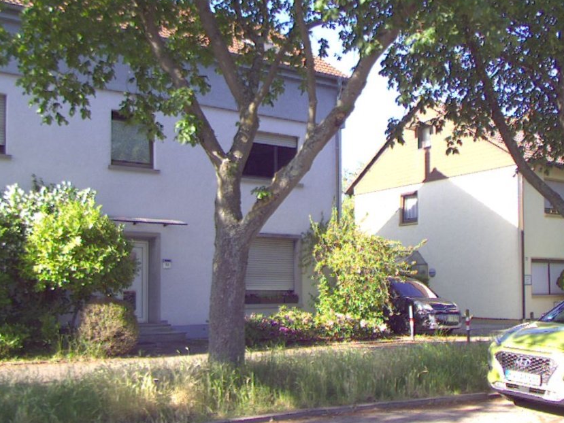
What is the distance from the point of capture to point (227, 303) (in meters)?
8.35

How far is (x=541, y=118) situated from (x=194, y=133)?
10417mm

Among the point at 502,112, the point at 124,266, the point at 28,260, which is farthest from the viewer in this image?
the point at 502,112

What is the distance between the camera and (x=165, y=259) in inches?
668

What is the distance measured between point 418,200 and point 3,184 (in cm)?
1907

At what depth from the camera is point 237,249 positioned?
335 inches

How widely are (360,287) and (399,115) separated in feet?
21.9

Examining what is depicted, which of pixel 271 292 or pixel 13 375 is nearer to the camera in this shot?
pixel 13 375

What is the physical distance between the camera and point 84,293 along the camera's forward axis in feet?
47.9

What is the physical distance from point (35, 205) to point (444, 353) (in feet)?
27.8

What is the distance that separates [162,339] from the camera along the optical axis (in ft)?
48.7

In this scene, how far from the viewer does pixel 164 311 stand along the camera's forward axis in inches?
661

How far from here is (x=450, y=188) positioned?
90.7 feet

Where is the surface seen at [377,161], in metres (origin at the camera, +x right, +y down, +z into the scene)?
(4.38, -2.17, 31.15)

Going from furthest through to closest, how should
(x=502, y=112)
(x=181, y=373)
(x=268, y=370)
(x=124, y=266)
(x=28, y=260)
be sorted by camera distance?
(x=502, y=112)
(x=124, y=266)
(x=28, y=260)
(x=268, y=370)
(x=181, y=373)

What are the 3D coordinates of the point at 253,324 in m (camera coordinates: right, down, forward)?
(-0.71, 2.65, 16.08)

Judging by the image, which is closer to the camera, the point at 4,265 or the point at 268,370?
the point at 268,370

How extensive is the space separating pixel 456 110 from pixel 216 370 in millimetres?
7702

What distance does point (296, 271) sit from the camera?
1916 cm

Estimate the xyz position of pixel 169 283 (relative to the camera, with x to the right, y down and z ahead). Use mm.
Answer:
(-2883, 1777, 16952)

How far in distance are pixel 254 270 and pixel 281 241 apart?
4.04ft

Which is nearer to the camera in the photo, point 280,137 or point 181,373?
point 181,373

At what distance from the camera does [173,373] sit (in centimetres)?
757
